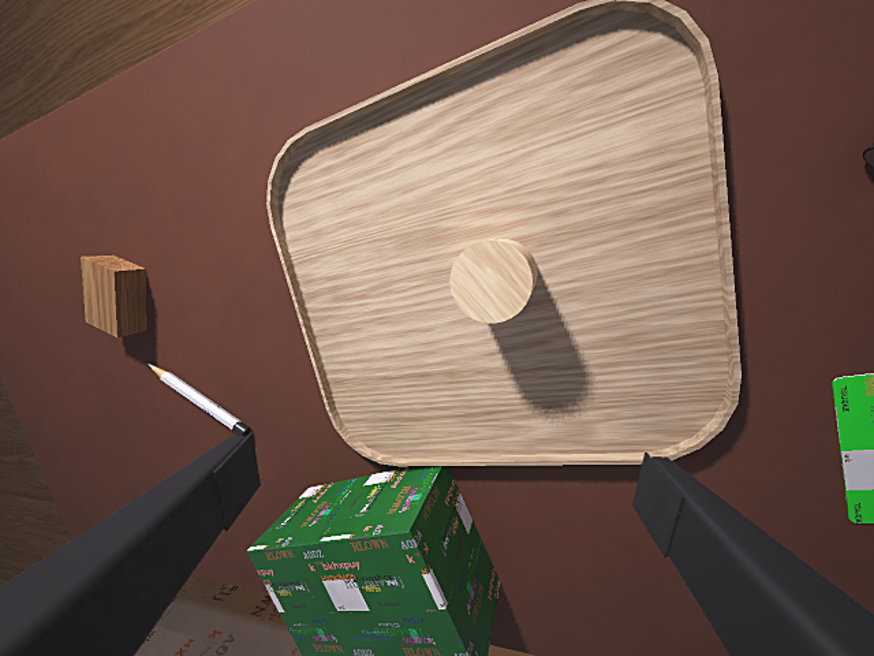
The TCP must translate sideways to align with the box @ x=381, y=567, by 40 mm to the left.
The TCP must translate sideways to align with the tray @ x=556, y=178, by 59 mm to the right.
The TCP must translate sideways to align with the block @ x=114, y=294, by 296 mm to the left.
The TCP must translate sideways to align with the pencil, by 233 mm to the left.
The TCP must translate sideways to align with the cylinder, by 23 mm to the right.
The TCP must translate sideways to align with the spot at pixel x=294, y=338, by 128 mm to the left.
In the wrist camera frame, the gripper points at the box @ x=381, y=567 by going down.
